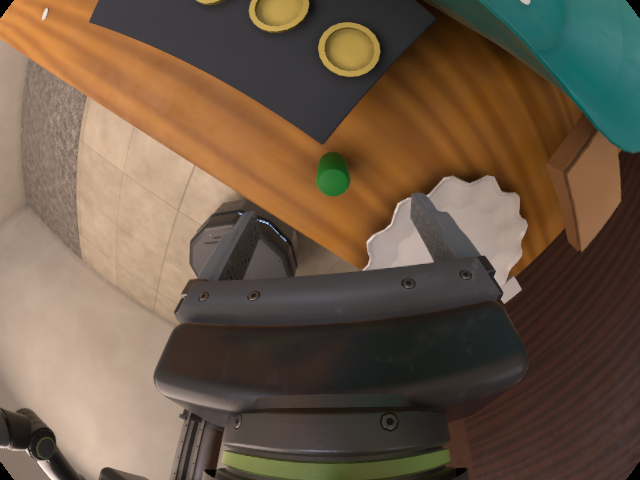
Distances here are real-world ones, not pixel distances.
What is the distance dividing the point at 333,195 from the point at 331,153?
0.055m

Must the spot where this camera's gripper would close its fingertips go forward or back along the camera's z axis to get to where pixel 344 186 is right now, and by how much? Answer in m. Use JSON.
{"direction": "forward", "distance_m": 0.042}

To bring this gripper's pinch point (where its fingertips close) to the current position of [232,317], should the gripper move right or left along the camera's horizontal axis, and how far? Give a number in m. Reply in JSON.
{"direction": "left", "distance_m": 0.037}

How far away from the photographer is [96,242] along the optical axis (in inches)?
51.34

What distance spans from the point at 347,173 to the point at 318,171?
1.04 inches

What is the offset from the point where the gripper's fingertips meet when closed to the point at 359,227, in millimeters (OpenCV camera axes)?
(41, 3, 131)

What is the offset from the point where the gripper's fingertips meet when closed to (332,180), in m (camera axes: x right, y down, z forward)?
(0.002, -0.034, 0.039)

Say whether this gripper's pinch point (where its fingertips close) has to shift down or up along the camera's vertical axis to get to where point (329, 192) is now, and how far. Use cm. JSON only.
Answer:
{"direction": "up", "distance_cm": 2.4}

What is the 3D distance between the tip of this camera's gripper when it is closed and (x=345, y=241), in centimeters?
14.8

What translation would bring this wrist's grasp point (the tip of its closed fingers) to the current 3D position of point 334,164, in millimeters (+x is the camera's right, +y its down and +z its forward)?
(3, -48, 37)

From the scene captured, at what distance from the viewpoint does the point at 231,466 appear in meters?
0.030

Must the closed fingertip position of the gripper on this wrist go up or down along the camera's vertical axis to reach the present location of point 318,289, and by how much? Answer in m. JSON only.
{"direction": "down", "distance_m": 0.034}

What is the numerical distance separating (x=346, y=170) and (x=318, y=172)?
25 mm

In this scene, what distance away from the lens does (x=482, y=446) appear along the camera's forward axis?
460 mm

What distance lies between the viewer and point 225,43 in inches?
4.68

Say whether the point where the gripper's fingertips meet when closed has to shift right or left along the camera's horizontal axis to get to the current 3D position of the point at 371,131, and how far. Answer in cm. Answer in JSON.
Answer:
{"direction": "right", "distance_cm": 4.5}

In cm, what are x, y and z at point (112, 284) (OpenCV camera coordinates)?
(-196.9, 42.2, 158.2)

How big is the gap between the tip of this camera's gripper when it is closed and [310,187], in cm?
11.3

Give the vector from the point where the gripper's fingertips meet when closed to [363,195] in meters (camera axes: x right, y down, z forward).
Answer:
(0.042, -0.034, 0.106)

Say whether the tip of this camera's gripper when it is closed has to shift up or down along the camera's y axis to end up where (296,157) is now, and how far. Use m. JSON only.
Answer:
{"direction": "up", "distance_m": 0.072}
